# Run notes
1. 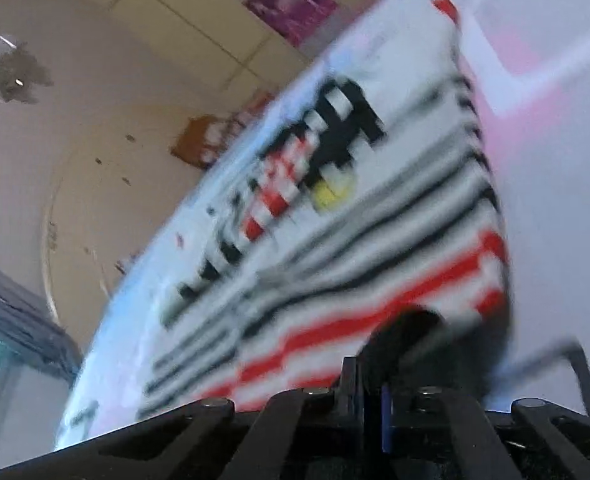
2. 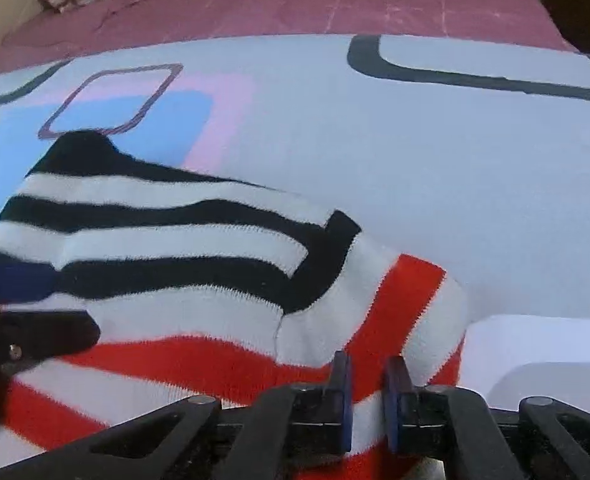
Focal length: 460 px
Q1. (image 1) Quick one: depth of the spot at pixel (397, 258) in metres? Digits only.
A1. 0.277

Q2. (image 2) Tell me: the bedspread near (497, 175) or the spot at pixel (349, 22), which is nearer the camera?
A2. bedspread near (497, 175)

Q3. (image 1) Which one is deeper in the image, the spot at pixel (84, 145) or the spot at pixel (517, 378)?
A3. spot at pixel (84, 145)

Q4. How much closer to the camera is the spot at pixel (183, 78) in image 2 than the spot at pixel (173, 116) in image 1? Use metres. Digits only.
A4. 2.083

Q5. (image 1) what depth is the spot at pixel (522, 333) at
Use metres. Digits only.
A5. 0.180

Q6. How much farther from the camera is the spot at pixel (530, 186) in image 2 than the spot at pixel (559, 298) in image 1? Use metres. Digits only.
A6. 0.061

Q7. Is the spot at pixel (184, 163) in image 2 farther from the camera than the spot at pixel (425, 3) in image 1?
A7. No

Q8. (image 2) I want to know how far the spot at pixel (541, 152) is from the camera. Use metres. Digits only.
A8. 0.255

